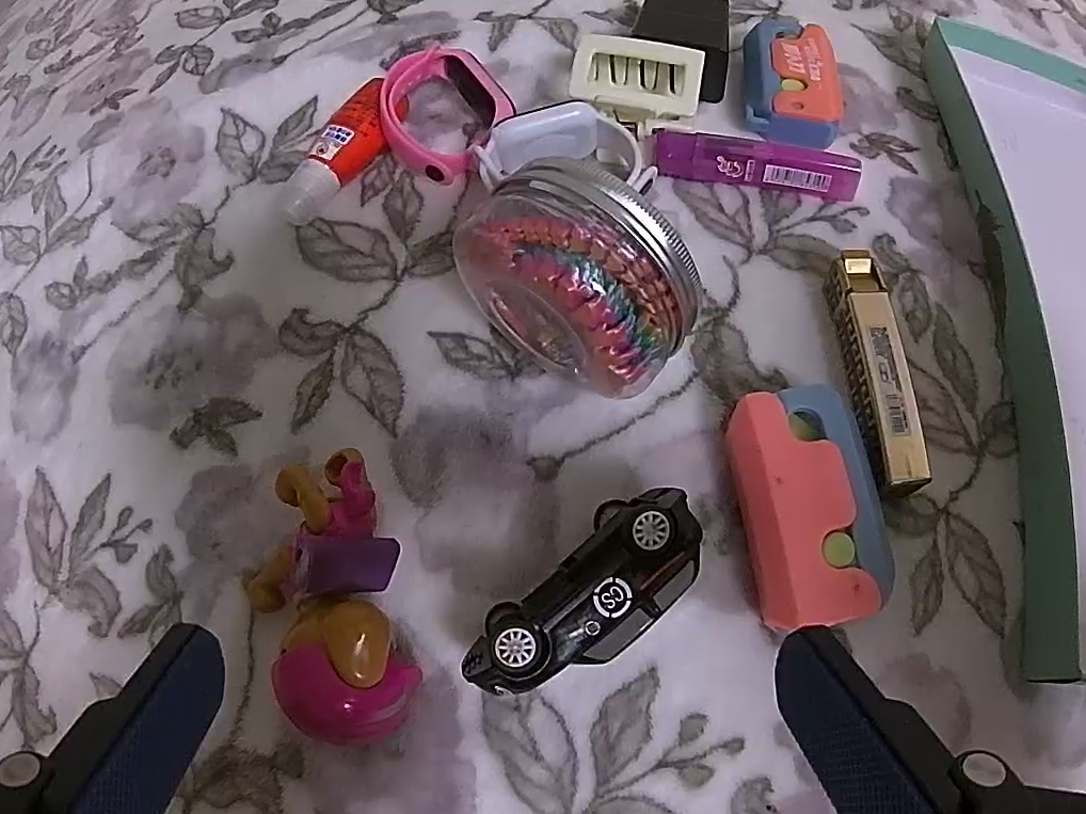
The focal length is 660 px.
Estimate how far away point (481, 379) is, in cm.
21.6
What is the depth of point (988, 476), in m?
0.178
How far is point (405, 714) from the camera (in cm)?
17.1
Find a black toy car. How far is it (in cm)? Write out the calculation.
Position in the image: (590, 591)
Edges: (491, 694), (689, 506)
Apparent size = √((689 − 491)² + (694 − 506)²) = 273 px
Real size ≈ 6.9 cm
Depth = focal length × real size ÷ apparent size = 660 × 6.9 ÷ 273 = 16.7 cm
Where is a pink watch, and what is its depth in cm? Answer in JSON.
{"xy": [441, 122], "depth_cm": 26.0}
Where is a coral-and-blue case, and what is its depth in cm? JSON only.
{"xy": [809, 522], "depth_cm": 16.6}
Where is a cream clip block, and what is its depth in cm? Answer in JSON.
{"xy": [643, 79], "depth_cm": 22.7}
